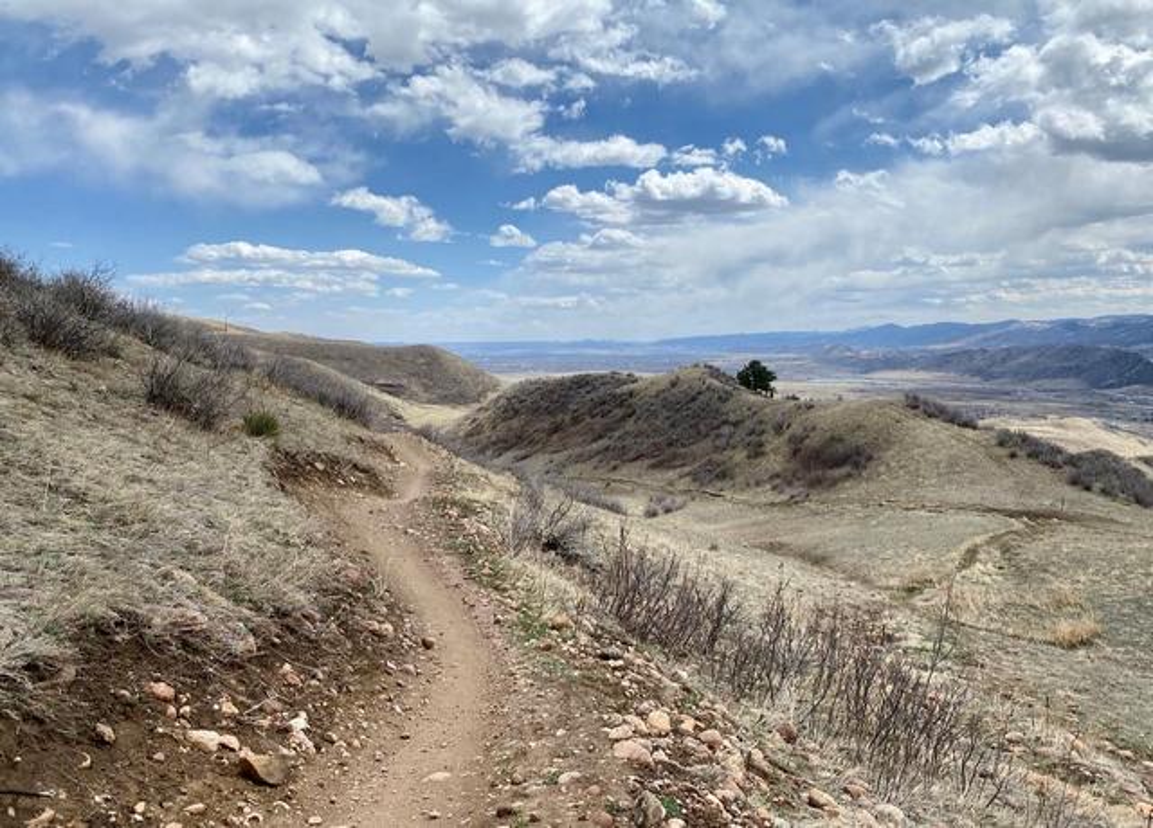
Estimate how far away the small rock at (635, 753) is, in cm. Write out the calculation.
Endpoints: (612, 751), (651, 752)
Real size ≈ 22.6 cm
Size in the image = √((651 − 612)² + (752 − 751)²) = 39 px
Focal length ≈ 850 px
Distance = focal length × real size / size in the image = 850 × 22.6 / 39 = 492.6 cm
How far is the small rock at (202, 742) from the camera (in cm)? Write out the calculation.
Endpoints: (185, 738), (219, 741)
Real size ≈ 18.6 cm
Size in the image = √((219 − 185)² + (741 − 738)²) = 34 px
Distance = focal length × real size / size in the image = 850 × 18.6 / 34 = 465.0 cm
